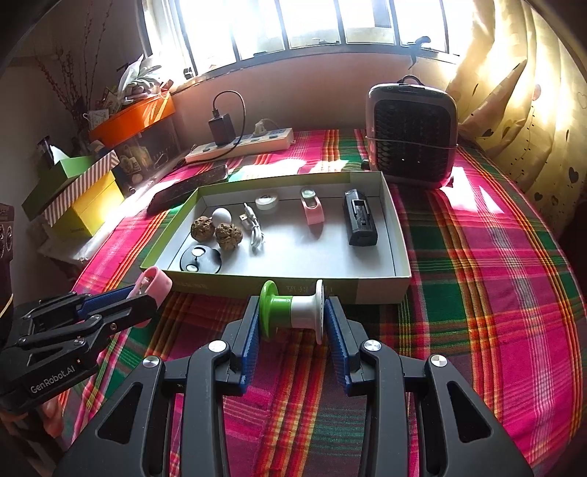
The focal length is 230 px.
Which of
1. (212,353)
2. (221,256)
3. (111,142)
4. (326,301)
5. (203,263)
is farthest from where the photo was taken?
(111,142)

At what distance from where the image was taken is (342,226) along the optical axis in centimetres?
22.9

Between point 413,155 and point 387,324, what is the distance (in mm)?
197

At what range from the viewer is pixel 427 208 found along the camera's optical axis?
0.229 metres

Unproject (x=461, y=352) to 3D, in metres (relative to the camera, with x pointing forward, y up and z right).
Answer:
(0.117, -0.078, 0.124)

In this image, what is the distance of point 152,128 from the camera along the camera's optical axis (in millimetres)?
480

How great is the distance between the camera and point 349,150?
14.80 inches

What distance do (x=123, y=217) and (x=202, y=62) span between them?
50.5 cm

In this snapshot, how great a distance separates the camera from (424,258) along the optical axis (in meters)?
0.183

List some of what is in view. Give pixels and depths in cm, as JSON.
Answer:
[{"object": "power strip", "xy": [241, 144], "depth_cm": 43.1}, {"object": "pink clip", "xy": [312, 209], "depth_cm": 22.6}, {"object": "small heater", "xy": [411, 136], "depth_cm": 21.3}, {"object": "black block", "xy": [360, 220], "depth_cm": 20.1}, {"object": "green-and-white spool", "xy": [294, 306], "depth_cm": 10.4}]

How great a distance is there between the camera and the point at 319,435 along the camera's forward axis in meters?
0.104

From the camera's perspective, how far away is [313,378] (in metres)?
0.133

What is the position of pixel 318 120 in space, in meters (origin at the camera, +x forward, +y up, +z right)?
(0.511, 0.322, 0.068)

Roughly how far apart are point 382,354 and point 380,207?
7.84 inches

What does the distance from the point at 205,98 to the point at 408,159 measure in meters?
0.580

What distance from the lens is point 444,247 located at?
0.613 feet

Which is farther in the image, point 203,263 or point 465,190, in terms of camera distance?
point 465,190

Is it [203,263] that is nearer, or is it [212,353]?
[212,353]
